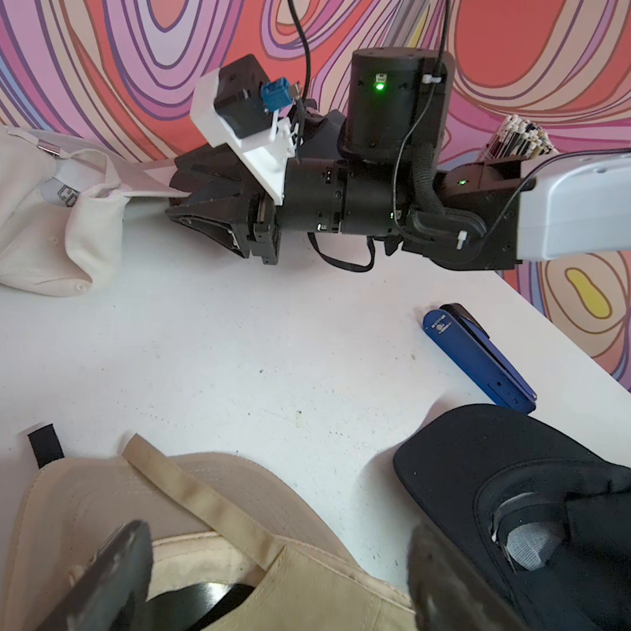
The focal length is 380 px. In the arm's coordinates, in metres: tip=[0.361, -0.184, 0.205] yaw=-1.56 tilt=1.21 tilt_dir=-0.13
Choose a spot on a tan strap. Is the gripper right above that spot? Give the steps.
Tan strap: at (200, 499)
Spot straight below the gripper: (175, 619)
Gap right in the image ≈ 0.005 m
Gap up in the image ≈ 0.059 m
Image right, in the arm's axes = (cos(yaw), sin(yaw)) = (cos(-1.56), sin(-1.56)) = (0.011, -1.000)
Image up, in the arm's axes = (-sin(yaw), cos(yaw)) = (1.000, 0.011)
Move = gap right · image right + gap up · image up = 0.005 · (0.011, -1.000) + 0.059 · (1.000, 0.011) = (0.059, -0.004) m
Goal = tip + move = (0.361, -0.184) + (0.059, -0.004) = (0.420, -0.188) m
Length of the move = √(0.059² + (-0.004)²) = 0.059 m
Lined up (within 0.02 m)? 0.059 ≥ 0.02, so no
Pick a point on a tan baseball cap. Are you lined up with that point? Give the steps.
Tan baseball cap: at (305, 604)
Spot straight below the gripper: (175, 619)
Gap right in the image ≈ 0.067 m
Gap up in the image ≈ 0.005 m
Image right, in the arm's axes = (cos(yaw), sin(yaw)) = (cos(-1.56), sin(-1.56)) = (0.011, -1.000)
Image up, in the arm's axes = (-sin(yaw), cos(yaw)) = (1.000, 0.011)
Move = gap right · image right + gap up · image up = 0.067 · (0.011, -1.000) + 0.005 · (1.000, 0.011) = (0.006, -0.067) m
Goal = tip + move = (0.361, -0.184) + (0.006, -0.067) = (0.367, -0.251) m
Length of the move = √(0.006² + (-0.067)²) = 0.067 m
Lined up (within 0.02 m)? 0.067 ≥ 0.02, so no
